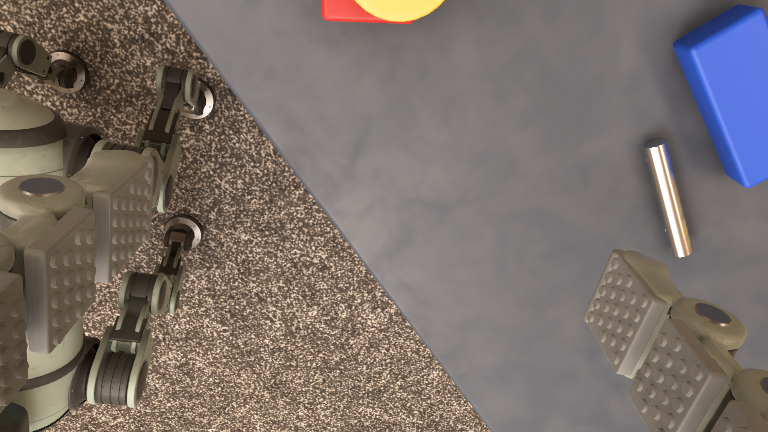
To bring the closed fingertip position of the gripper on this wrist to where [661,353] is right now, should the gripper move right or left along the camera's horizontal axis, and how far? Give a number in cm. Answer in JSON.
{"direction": "right", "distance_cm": 5.9}

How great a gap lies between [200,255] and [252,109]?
3.726 ft

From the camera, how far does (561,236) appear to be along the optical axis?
47.1 cm

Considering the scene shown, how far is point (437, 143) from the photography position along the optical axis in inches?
17.19

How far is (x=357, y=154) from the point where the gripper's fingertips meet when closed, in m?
0.296

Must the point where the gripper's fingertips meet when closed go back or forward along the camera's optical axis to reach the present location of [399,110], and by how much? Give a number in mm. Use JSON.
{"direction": "forward", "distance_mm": 276}

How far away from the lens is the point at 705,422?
0.376 ft

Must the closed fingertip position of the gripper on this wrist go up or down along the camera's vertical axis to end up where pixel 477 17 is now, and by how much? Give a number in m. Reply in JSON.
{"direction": "up", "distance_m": 0.143}

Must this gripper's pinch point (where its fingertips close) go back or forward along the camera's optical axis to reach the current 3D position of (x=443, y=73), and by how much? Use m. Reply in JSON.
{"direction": "forward", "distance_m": 0.265}

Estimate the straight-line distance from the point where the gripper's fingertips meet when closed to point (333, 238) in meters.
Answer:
1.320

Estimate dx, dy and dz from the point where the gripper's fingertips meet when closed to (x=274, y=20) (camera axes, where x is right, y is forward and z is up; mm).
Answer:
(-75, 249, 141)

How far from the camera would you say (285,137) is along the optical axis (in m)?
0.434

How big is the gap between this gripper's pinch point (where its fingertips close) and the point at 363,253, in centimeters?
32.9

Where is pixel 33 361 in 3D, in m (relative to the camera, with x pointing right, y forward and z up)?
(-0.521, 0.861, -0.216)

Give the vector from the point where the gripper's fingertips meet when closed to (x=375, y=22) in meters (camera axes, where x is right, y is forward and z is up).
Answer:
(-0.005, 0.224, 0.131)

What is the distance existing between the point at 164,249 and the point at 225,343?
1.047ft

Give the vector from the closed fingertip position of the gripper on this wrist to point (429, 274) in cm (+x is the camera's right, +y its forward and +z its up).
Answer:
(3.8, 33.6, -4.2)

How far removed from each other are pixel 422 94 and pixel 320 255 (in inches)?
43.17

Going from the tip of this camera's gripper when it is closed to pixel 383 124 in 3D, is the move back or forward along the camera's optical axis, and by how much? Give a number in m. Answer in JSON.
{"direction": "forward", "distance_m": 0.281}

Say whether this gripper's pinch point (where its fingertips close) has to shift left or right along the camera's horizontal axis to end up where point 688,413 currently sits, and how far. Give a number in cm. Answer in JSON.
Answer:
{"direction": "right", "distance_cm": 5.9}
